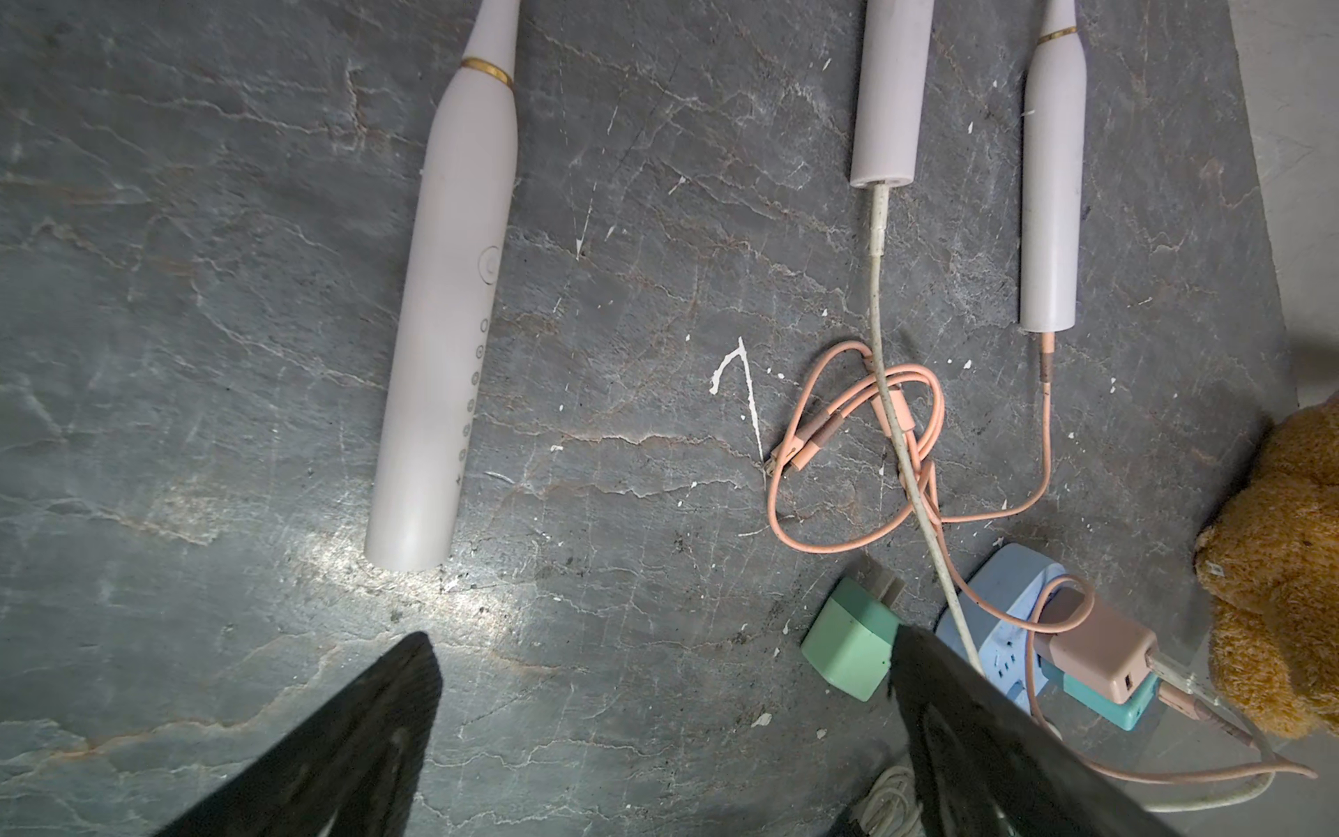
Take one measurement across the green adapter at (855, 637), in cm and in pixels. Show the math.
Physical size ≈ 4.6 cm
Edges: (828, 682), (879, 600)
Size in the image = sqrt((879 - 828)^2 + (682 - 600)^2) = 97 px
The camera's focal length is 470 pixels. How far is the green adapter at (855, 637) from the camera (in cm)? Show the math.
Depth = focal length * physical size / size in the image = 470 * 4.6 / 97 = 22.3 cm
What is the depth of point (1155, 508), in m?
0.42
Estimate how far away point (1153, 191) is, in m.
0.31
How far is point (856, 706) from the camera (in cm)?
28.8
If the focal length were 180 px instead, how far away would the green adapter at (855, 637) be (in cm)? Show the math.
Depth = focal length * physical size / size in the image = 180 * 4.6 / 97 = 8.5 cm
